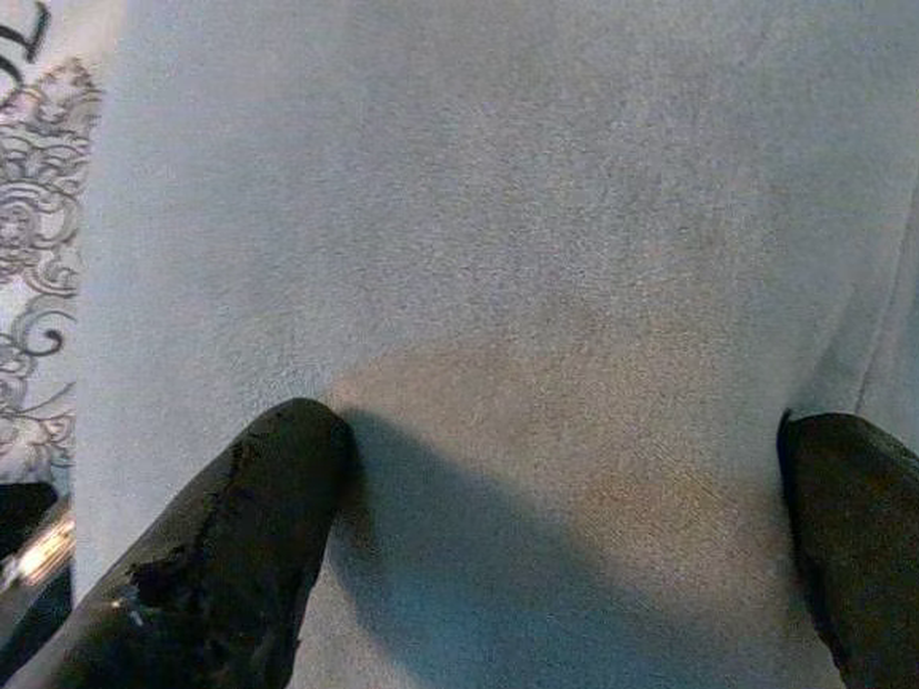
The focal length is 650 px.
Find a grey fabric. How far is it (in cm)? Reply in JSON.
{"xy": [563, 239], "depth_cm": 9.3}
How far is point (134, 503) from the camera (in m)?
0.121
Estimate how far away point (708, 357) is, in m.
0.091
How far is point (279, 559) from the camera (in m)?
0.073
